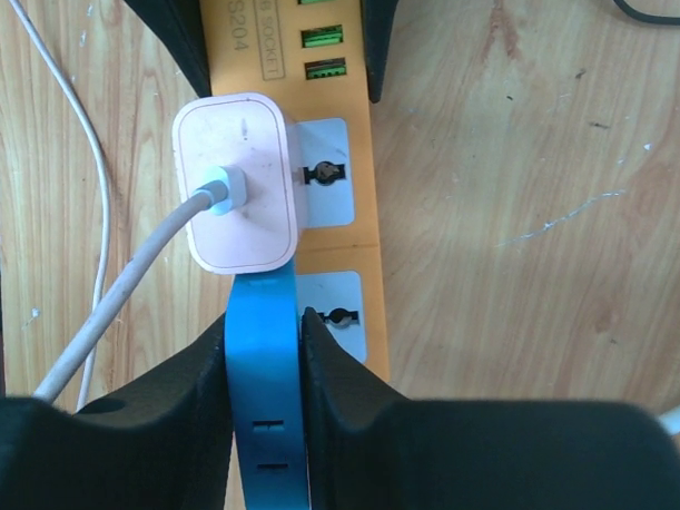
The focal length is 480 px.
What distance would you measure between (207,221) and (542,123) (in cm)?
12.4

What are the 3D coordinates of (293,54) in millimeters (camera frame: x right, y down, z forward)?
(-15, -62, 146)

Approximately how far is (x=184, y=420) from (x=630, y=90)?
17.5 centimetres

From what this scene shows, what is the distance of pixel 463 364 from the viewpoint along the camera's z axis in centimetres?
19.8

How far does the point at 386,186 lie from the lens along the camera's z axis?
0.185 m

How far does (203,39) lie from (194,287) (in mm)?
103

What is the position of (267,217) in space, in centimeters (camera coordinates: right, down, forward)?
(-1.8, -0.9, 11.4)

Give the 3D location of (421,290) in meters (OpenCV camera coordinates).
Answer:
(0.031, 0.014, 0.193)

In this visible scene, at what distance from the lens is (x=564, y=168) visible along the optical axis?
0.580 ft

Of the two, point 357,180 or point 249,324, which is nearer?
point 249,324

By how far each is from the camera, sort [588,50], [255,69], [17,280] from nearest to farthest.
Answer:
1. [255,69]
2. [588,50]
3. [17,280]

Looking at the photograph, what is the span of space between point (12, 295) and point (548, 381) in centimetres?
24.1

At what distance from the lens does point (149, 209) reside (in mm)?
196

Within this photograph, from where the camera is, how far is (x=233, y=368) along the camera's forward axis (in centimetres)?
10.2

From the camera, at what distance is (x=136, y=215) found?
7.79 inches

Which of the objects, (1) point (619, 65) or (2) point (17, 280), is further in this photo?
(2) point (17, 280)

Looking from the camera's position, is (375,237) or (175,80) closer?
(375,237)

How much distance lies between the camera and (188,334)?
8.21 inches

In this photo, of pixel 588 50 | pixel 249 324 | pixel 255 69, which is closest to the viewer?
pixel 249 324

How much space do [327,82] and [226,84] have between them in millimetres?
32

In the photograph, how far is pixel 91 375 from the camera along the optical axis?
0.220 meters

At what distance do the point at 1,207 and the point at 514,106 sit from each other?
22.0cm

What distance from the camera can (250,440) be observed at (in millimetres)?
107
